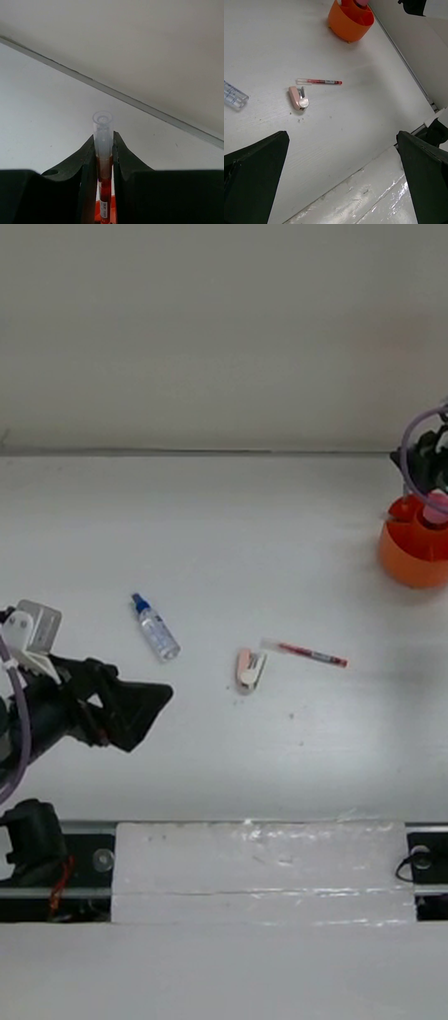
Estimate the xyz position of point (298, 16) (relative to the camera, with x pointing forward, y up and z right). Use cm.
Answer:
(60.6, 31.3, -12.3)

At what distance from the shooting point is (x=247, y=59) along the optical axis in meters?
0.465

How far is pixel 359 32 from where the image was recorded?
2.017 ft

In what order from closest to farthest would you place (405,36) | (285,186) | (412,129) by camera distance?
(285,186)
(412,129)
(405,36)

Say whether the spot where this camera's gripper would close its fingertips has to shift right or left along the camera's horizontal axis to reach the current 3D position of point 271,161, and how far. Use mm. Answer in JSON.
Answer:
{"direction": "left", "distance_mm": 47}

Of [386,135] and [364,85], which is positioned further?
[364,85]

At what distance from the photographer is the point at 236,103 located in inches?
15.59

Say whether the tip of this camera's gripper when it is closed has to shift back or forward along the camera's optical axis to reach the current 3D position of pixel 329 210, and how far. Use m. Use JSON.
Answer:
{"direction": "forward", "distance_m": 0.249}

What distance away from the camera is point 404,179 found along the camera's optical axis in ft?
1.703

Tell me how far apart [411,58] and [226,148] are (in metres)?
0.796

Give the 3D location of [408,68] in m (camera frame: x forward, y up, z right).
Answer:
(0.786, 0.193, 0.319)

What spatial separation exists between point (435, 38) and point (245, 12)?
27.16 inches

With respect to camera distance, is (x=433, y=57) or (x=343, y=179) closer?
(x=343, y=179)

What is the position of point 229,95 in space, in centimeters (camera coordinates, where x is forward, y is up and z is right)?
(39.0, 3.4, -21.8)

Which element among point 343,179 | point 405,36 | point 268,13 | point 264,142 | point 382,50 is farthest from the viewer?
point 405,36

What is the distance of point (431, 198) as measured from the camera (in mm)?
86

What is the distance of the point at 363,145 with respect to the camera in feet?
1.675

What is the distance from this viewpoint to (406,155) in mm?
127

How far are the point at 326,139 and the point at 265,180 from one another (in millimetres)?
357

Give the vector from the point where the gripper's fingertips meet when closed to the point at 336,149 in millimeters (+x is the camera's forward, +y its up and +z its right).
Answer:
(320, -79, -3)

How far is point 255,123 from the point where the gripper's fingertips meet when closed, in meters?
0.319

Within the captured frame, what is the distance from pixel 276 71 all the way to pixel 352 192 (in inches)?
14.20

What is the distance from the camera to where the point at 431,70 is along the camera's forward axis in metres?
0.775

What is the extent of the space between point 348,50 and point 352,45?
0.037 m

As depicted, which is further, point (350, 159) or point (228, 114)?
point (350, 159)

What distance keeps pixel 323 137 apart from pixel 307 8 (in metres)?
0.460

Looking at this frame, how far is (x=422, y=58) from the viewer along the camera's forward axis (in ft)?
2.584
